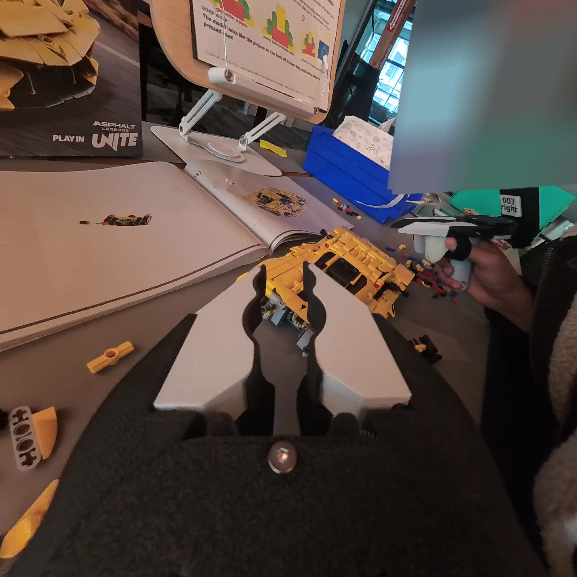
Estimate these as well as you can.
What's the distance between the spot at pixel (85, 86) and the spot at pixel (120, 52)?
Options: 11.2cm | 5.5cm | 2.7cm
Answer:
5.5cm
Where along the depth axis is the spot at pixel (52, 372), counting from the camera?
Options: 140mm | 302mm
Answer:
140mm
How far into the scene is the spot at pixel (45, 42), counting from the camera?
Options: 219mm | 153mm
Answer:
219mm
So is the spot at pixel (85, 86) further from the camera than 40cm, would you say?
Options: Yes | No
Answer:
No
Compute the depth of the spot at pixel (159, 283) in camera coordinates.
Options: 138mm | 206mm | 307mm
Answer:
206mm
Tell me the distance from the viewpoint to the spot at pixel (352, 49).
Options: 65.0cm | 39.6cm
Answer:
65.0cm
